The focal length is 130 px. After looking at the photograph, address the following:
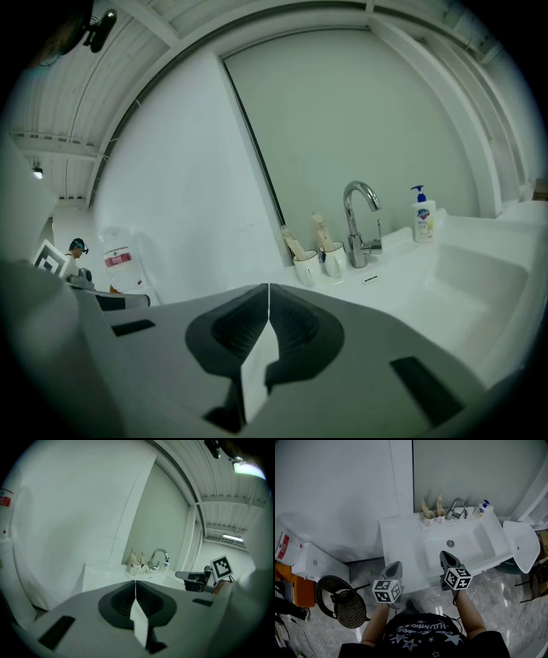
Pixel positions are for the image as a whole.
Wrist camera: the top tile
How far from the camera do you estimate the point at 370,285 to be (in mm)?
295

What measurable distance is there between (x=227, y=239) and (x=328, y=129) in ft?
2.319

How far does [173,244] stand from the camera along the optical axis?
613mm

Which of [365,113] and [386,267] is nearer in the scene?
[386,267]

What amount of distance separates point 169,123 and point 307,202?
989 millimetres

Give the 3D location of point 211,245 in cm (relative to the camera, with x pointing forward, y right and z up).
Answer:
(54.6, -26.5, -11.6)

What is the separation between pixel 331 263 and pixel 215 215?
469mm

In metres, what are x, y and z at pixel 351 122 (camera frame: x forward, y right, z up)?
(0.500, 0.408, 0.500)

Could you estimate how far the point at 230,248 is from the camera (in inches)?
20.53

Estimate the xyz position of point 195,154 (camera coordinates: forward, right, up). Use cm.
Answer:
(53.8, -36.6, 32.1)

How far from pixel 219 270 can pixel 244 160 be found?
1.593ft

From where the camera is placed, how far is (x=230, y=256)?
525 millimetres

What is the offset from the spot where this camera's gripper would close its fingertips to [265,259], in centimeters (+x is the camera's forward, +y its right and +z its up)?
(37.8, -1.3, -9.9)

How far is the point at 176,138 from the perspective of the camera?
57.2 cm

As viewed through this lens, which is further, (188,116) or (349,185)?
(188,116)

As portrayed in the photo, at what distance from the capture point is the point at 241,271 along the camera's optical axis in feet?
1.693

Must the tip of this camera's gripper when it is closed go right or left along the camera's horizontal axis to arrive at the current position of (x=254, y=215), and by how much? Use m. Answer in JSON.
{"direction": "left", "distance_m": 0.054}

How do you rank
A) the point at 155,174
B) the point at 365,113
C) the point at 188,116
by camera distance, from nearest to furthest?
1. the point at 365,113
2. the point at 188,116
3. the point at 155,174

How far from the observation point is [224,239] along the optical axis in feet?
1.728

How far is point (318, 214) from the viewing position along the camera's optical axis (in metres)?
0.413

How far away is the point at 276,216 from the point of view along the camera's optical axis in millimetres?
592

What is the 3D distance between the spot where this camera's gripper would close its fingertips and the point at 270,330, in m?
0.262

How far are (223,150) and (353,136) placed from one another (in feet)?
2.032

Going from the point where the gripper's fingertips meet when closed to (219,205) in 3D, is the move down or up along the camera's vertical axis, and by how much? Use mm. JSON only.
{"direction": "up", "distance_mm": 118}

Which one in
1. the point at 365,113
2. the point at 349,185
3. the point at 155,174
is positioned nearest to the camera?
the point at 349,185

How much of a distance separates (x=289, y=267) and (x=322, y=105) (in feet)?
2.671
